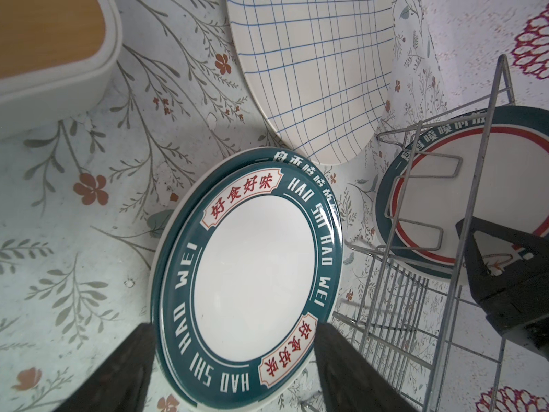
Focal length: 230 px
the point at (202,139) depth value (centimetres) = 16.6
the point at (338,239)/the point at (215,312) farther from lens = point at (338,239)
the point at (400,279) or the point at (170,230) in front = point at (170,230)
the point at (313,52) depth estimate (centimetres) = 23.5
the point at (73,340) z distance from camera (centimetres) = 12.0
